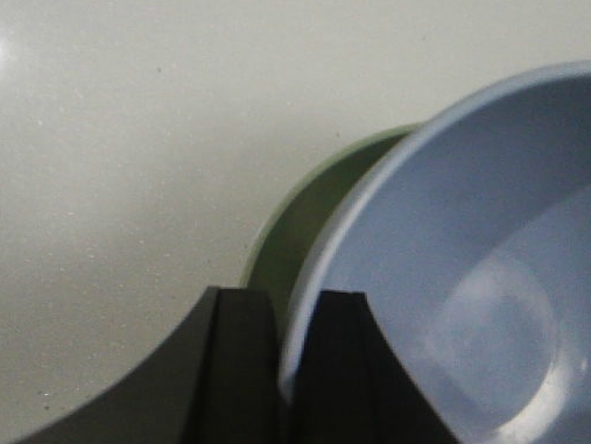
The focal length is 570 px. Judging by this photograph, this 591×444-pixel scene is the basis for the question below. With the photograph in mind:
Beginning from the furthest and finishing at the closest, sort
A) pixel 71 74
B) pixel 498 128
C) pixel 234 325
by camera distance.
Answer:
pixel 71 74 → pixel 498 128 → pixel 234 325

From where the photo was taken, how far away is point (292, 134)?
0.760 feet

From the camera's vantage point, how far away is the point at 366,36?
0.774 ft

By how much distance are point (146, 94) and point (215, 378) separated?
16.5 centimetres

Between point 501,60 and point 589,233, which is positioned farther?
point 501,60

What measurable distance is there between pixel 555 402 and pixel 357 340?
3.96 inches

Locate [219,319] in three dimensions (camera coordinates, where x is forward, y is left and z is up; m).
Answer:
(0.105, 0.014, -0.018)

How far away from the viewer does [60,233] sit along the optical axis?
0.223 m

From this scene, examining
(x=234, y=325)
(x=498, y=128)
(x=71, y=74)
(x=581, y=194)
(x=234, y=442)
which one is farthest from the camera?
(x=71, y=74)

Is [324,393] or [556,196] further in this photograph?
[556,196]

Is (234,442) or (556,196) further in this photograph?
(556,196)

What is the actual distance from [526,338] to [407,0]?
0.145 m

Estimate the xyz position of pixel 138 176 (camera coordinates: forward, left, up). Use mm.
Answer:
(226, 63, 18)

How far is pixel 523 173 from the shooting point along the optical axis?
5.85 inches

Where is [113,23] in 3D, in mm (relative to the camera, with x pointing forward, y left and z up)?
(229, 73, 80)

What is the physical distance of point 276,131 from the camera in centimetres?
23.1

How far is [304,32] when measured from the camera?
234 mm

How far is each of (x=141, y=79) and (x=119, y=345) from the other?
0.345 feet

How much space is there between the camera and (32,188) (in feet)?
0.731

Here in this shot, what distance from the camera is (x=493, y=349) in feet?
0.552

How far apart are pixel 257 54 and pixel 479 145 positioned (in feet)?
0.402

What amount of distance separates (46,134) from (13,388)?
98 millimetres

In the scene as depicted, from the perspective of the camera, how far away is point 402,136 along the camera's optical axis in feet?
0.767
